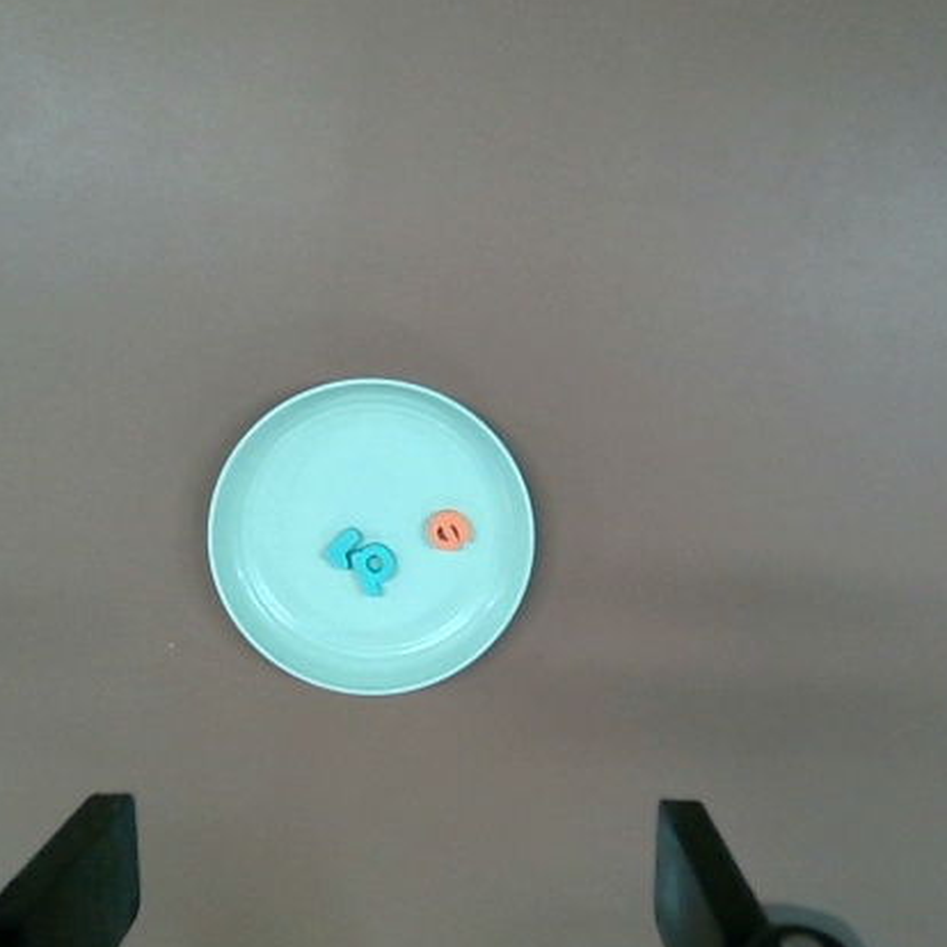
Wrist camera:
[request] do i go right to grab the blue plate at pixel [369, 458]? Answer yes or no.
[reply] no
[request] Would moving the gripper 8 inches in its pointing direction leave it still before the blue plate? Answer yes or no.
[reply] yes
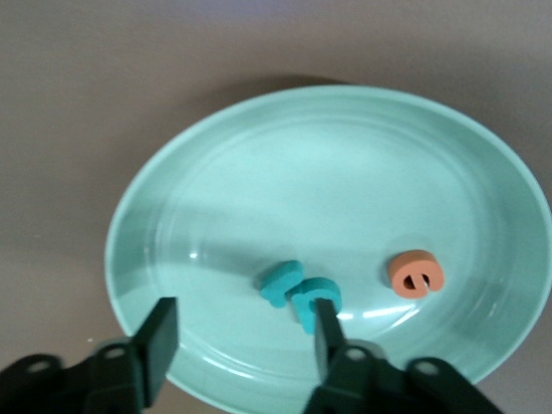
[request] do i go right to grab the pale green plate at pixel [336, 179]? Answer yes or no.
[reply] yes
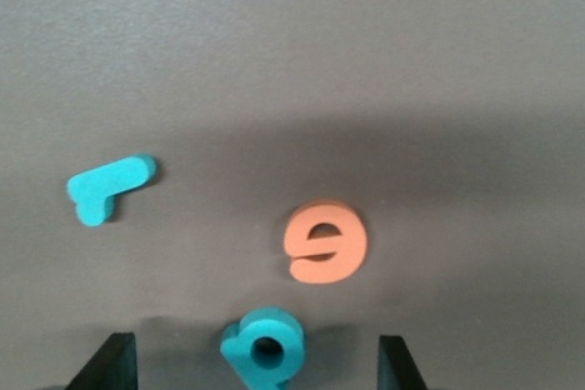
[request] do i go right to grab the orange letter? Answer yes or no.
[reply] yes
